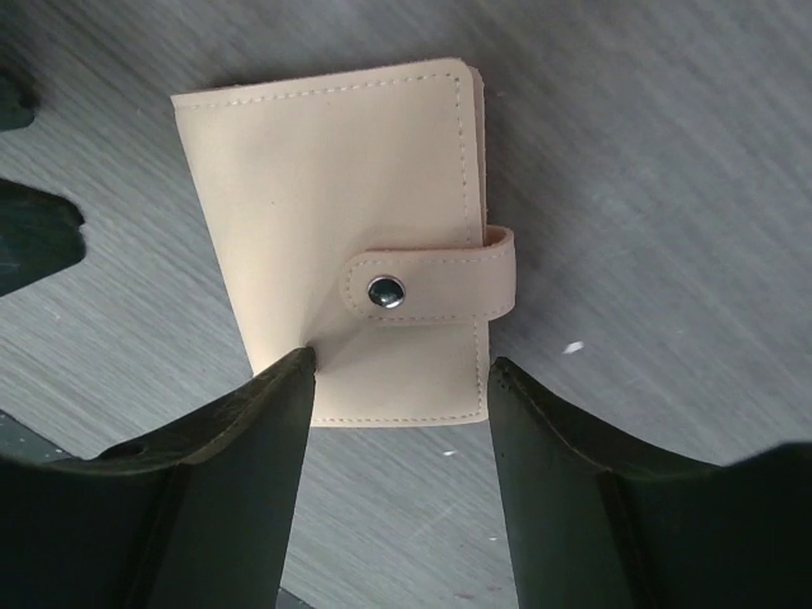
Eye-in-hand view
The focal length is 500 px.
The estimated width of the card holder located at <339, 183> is 3.2 inches.
